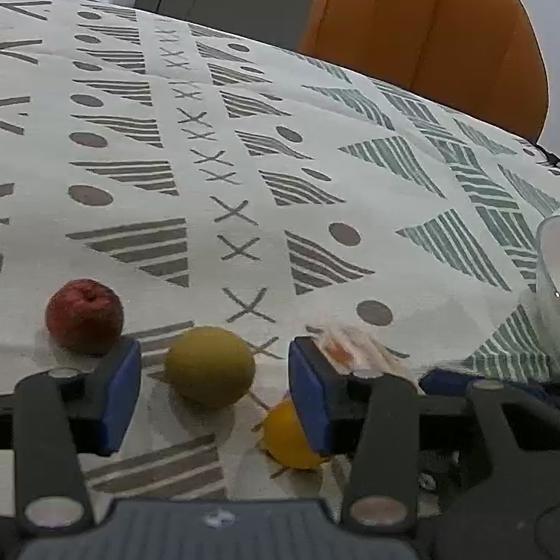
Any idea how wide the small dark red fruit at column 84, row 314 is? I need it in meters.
0.025 meters.
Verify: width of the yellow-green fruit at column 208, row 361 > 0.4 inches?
Yes.
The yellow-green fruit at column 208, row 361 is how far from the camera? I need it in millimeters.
161 millimeters.
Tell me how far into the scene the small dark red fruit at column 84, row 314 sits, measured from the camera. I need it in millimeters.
165 millimeters.
